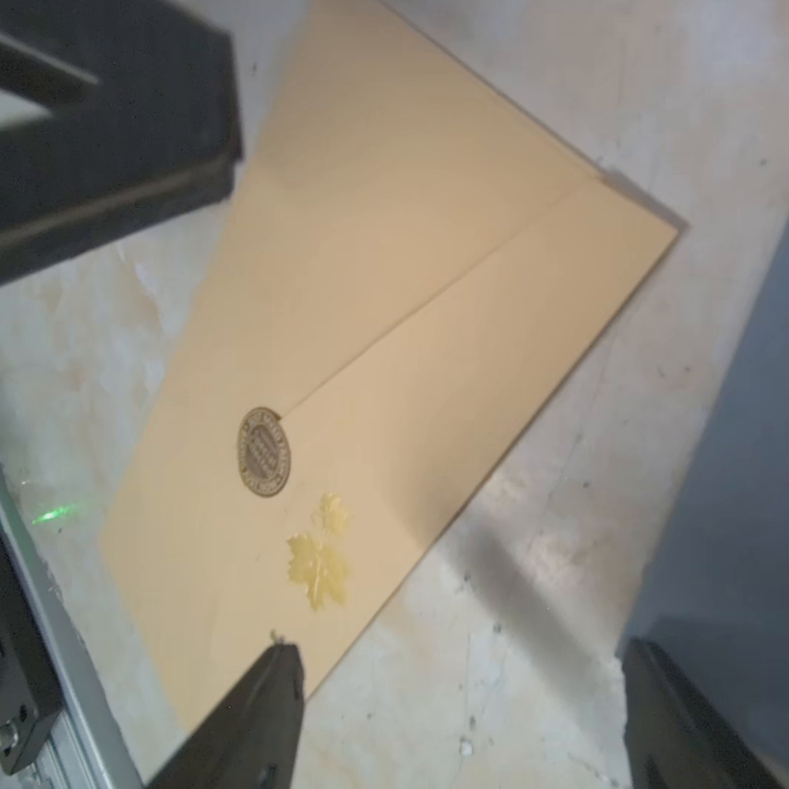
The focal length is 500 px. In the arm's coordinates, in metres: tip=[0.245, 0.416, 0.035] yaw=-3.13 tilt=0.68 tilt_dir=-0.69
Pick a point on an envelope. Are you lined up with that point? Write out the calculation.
Envelope: pixel (432, 256)
Where the gripper would land, going straight down: (509, 613)
Gap right in the image ≈ -0.019 m
Gap up in the image ≈ 0.073 m
Image right, in the arm's axes = (cos(yaw), sin(yaw)) = (cos(-3.13), sin(-3.13)) = (-1.000, -0.012)
Image up, in the arm's axes = (-sin(yaw), cos(yaw)) = (0.012, -1.000)
Move = gap right * image right + gap up * image up = -0.019 * (-1.000, -0.012) + 0.073 * (0.012, -1.000) = (0.020, -0.073) m
New position = tip + move = (0.245, 0.416) + (0.020, -0.073) = (0.265, 0.343) m
Length of the move = sqrt(0.020^2 + (-0.073)^2) = 0.076 m
Lined up (within 0.02 m)? 0.076 >= 0.02, so no
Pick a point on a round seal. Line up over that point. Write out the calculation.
Round seal: pixel (263, 451)
Where the gripper would land, going straight down: (509, 613)
Gap right in the image ≈ -0.081 m
Gap up in the image ≈ 0.024 m
Image right, in the arm's axes = (cos(yaw), sin(yaw)) = (cos(-3.13), sin(-3.13)) = (-1.000, -0.012)
Image up, in the arm's axes = (-sin(yaw), cos(yaw)) = (0.012, -1.000)
Move = gap right * image right + gap up * image up = -0.081 * (-1.000, -0.012) + 0.024 * (0.012, -1.000) = (0.081, -0.023) m
New position = tip + move = (0.245, 0.416) + (0.081, -0.023) = (0.326, 0.393) m
Length of the move = sqrt(0.081^2 + (-0.023)^2) = 0.084 m
Lined up to begin with (within 0.02 m)? 0.084 >= 0.02, so no
